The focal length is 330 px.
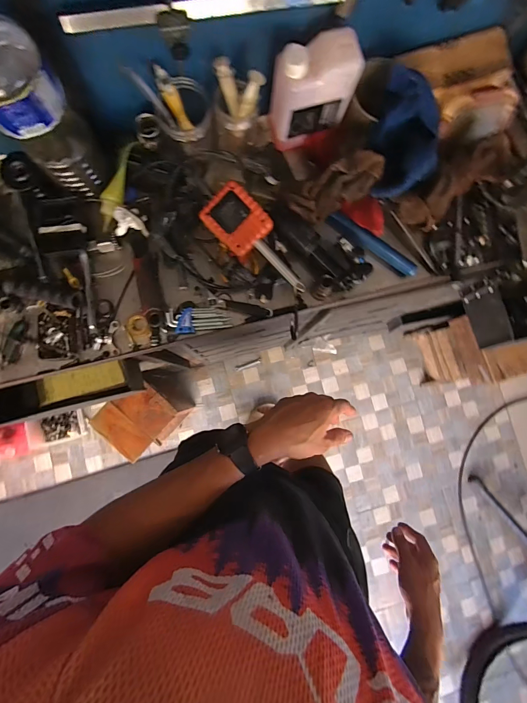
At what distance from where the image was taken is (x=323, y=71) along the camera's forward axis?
0.514 metres

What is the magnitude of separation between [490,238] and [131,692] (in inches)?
31.95

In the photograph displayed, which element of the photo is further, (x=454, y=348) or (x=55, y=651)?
(x=454, y=348)

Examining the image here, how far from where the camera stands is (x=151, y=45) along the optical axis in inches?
19.51

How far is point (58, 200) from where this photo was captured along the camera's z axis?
0.591 metres

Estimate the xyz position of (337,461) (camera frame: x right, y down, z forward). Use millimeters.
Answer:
(329, 491, 1486)

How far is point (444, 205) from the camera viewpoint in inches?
25.18

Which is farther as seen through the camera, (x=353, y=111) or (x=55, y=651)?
(x=353, y=111)

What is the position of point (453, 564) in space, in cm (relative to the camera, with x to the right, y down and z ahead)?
(84.2, 94.3, 147.8)

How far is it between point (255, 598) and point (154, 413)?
90.5cm

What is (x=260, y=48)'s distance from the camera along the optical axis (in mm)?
547

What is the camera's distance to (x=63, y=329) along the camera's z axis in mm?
597

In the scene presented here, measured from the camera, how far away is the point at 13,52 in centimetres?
43.6

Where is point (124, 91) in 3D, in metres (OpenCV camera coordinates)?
(-0.244, -0.458, 0.587)

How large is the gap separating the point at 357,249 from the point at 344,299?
0.095 metres

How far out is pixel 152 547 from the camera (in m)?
0.343

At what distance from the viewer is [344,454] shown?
1497 mm

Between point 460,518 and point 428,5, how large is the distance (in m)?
1.755

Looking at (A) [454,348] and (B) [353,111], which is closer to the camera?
(B) [353,111]

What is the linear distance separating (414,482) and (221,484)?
1.430m

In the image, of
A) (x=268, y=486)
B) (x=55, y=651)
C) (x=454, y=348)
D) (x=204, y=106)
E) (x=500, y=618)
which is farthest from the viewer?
(x=500, y=618)

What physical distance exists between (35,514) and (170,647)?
66.17 inches

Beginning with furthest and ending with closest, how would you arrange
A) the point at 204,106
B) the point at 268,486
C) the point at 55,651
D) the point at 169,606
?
the point at 204,106, the point at 268,486, the point at 169,606, the point at 55,651
